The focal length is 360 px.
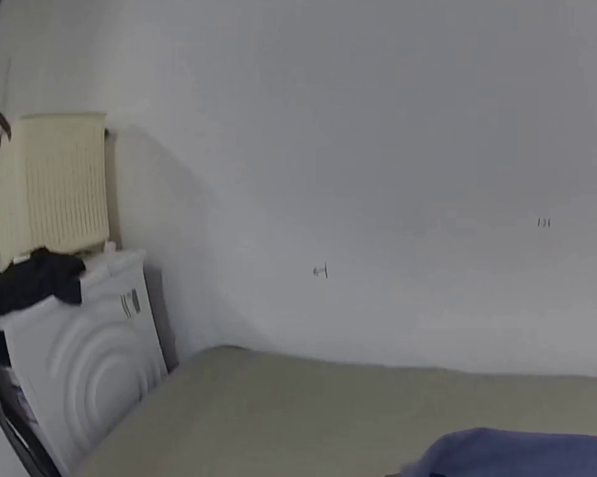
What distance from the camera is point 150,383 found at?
1135 mm

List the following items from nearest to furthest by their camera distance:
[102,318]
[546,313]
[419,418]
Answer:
1. [419,418]
2. [546,313]
3. [102,318]

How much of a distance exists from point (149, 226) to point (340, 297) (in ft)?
2.466

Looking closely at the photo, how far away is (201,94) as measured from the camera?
1.126m

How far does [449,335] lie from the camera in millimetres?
973

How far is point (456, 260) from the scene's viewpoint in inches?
36.79

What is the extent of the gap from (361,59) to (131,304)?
3.220 feet

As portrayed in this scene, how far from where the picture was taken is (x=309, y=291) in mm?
1110

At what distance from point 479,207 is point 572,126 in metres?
0.361

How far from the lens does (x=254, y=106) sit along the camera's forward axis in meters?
1.072

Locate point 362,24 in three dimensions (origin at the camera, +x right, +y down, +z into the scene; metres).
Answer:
(0.128, -0.618, 0.921)

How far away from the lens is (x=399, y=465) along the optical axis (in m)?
0.588

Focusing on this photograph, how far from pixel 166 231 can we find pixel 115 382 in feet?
1.730

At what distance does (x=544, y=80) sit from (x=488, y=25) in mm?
218

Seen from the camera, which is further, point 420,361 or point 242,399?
point 420,361

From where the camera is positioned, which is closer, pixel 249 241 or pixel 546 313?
pixel 546 313

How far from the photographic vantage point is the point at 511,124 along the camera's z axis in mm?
825

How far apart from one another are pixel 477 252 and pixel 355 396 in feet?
1.728

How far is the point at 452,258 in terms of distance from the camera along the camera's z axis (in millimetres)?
937

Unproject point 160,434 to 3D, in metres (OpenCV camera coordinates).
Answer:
(-0.366, 0.433, 0.754)

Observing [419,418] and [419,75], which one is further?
[419,75]

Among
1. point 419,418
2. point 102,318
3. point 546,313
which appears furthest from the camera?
point 102,318

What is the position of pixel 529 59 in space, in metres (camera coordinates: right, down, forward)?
(0.560, -0.535, 0.775)
